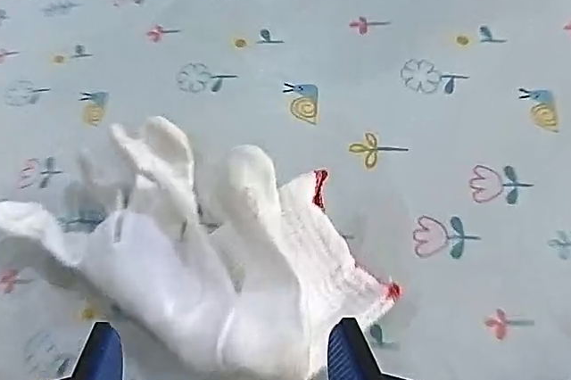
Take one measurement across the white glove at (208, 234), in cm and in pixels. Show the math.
True span ≈ 6.9 cm
Endpoints: (142, 326), (267, 154)
Span in pixels = √((267 - 142)² + (326 - 154)²) = 213 px
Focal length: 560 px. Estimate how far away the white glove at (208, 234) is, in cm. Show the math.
Depth = focal length · true span / span in pixels = 560 · 6.9 / 213 = 18.1 cm
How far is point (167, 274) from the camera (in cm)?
18.3
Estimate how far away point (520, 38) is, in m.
0.206
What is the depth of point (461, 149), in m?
0.195
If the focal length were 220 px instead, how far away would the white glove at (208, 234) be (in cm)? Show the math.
Depth = focal length · true span / span in pixels = 220 · 6.9 / 213 = 7.1 cm
